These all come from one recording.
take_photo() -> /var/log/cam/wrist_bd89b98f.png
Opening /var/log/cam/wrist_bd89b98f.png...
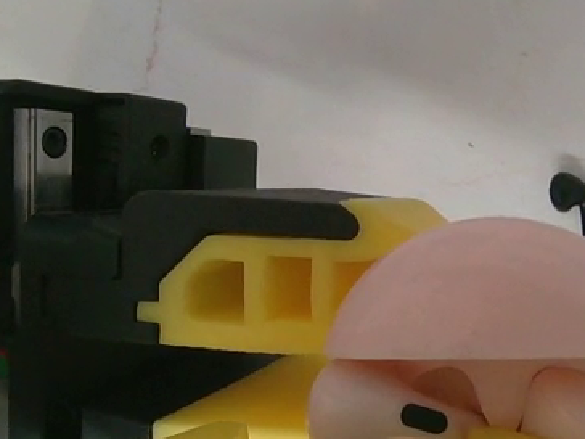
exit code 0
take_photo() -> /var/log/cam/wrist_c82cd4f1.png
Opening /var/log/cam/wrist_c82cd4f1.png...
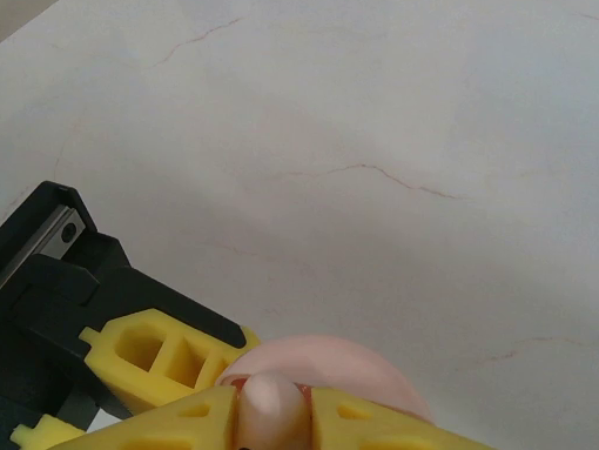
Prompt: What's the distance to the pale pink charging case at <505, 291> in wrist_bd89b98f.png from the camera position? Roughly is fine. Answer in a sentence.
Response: From the look of it, the pale pink charging case at <505, 291> in wrist_bd89b98f.png is 7 centimetres from the camera.

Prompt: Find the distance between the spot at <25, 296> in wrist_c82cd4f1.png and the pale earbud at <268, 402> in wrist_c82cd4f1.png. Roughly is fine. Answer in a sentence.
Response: Taking depth into account, the spot at <25, 296> in wrist_c82cd4f1.png and the pale earbud at <268, 402> in wrist_c82cd4f1.png are 7 centimetres apart.

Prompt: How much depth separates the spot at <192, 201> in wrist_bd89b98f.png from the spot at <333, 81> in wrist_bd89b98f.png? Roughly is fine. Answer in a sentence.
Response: The depth of the spot at <333, 81> in wrist_bd89b98f.png exceeds that of the spot at <192, 201> in wrist_bd89b98f.png by 21 centimetres.

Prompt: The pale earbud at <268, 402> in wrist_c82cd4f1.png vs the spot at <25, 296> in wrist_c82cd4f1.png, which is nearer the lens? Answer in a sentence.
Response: In the depth comparison of the pale earbud at <268, 402> in wrist_c82cd4f1.png and the spot at <25, 296> in wrist_c82cd4f1.png, the closer one is the pale earbud at <268, 402> in wrist_c82cd4f1.png.

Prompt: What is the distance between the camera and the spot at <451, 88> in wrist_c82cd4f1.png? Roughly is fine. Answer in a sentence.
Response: In camera coordinates, the spot at <451, 88> in wrist_c82cd4f1.png has a depth of 37 centimetres.

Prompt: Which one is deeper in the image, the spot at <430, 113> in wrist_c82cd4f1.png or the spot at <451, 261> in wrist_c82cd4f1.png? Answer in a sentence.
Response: Depth comparison of the spot at <451, 261> in wrist_c82cd4f1.png and the spot at <430, 113> in wrist_c82cd4f1.png: the farther is the spot at <430, 113> in wrist_c82cd4f1.png.

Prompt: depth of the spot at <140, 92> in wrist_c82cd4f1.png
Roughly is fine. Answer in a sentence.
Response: The picture puts the spot at <140, 92> in wrist_c82cd4f1.png at a depth of 41 centimetres.

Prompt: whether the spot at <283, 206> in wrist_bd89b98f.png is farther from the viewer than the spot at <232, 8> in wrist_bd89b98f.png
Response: No

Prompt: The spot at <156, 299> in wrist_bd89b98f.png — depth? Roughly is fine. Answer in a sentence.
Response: From the look of it, the spot at <156, 299> in wrist_bd89b98f.png is 11 centimetres from the camera.

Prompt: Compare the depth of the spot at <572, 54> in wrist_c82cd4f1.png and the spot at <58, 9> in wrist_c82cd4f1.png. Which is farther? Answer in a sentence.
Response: As for the spot at <572, 54> in wrist_c82cd4f1.png and the spot at <58, 9> in wrist_c82cd4f1.png, the farther away is the spot at <58, 9> in wrist_c82cd4f1.png.

